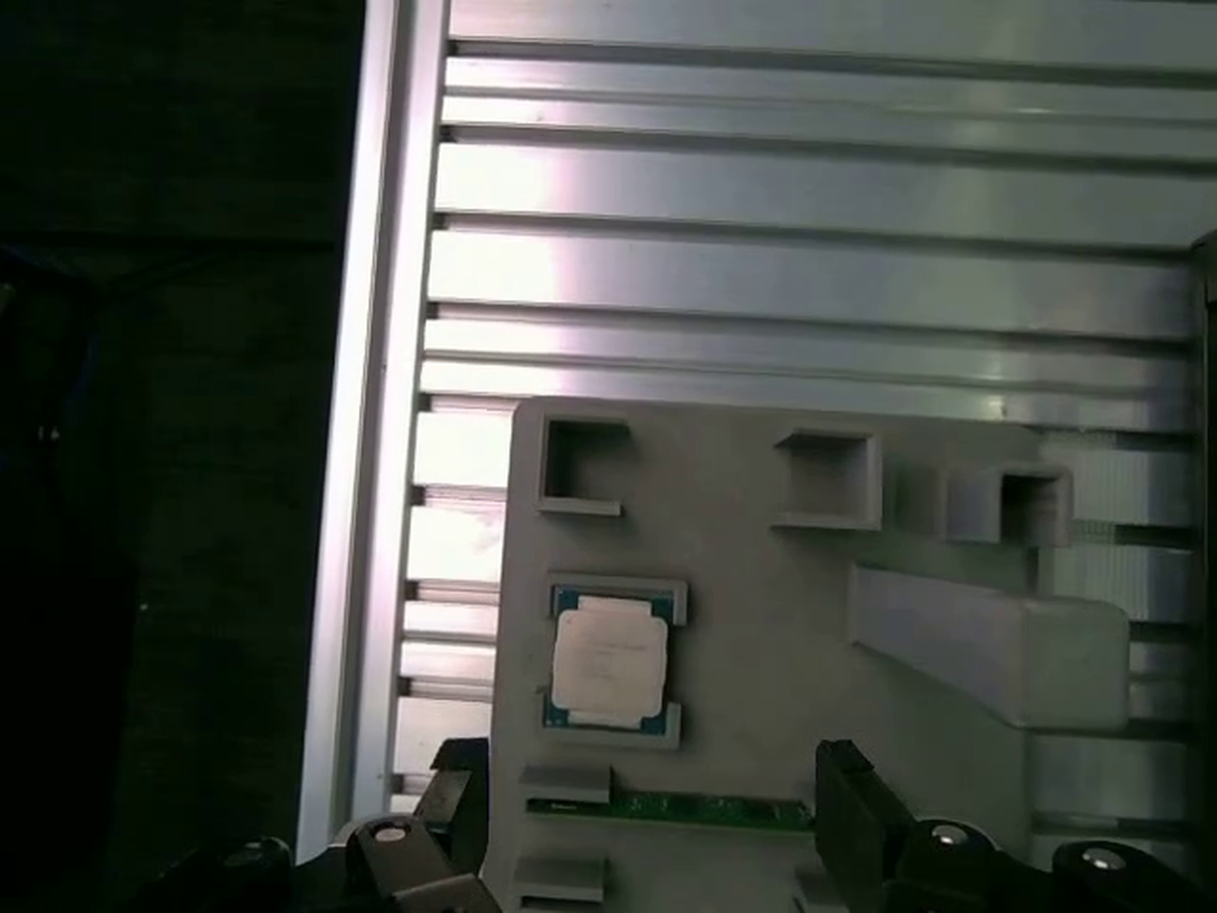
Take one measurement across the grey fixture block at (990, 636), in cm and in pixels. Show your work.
Real size ≈ 2.7 cm
Edge pixels: (981, 704), (998, 589)
Size in the image = √((998 - 981)² + (704 - 589)²) = 116 px
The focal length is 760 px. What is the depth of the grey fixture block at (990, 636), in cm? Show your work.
Distance = focal length · real size / size in the image = 760 · 2.7 / 116 = 17.7 cm
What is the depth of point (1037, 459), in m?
0.311
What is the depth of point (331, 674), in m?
0.315
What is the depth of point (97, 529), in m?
1.172
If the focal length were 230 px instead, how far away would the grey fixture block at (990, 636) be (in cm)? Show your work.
Distance = focal length · real size / size in the image = 230 · 2.7 / 116 = 5.4 cm
